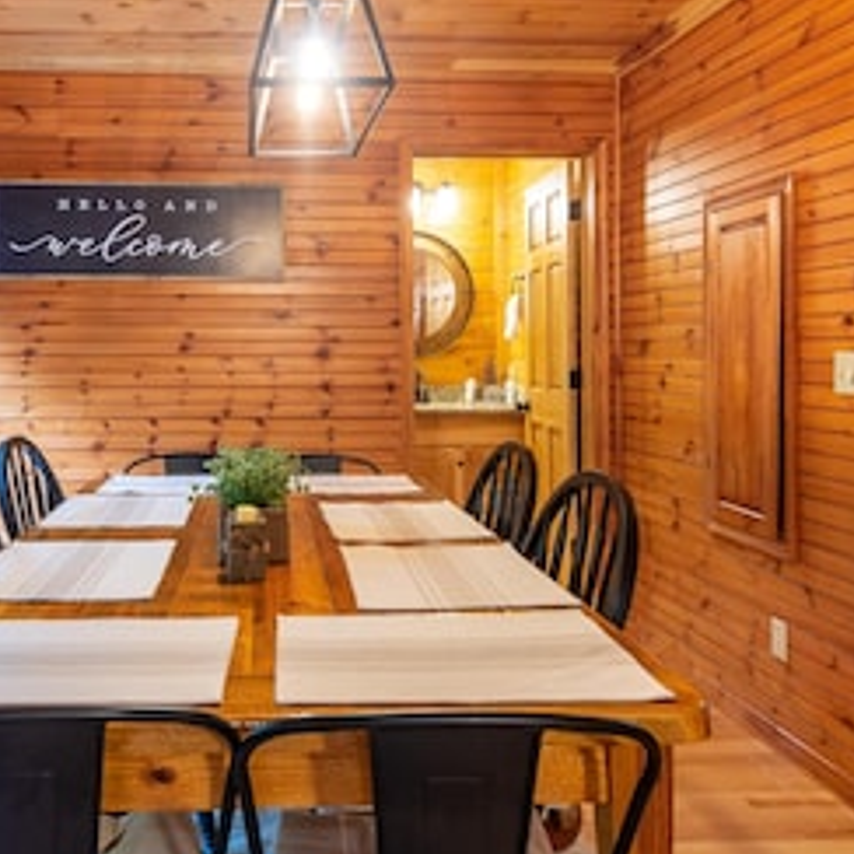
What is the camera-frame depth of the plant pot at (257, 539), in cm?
193.3
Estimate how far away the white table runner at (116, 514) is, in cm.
272.3
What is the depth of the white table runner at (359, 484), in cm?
325.8
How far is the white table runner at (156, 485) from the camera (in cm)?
322.9
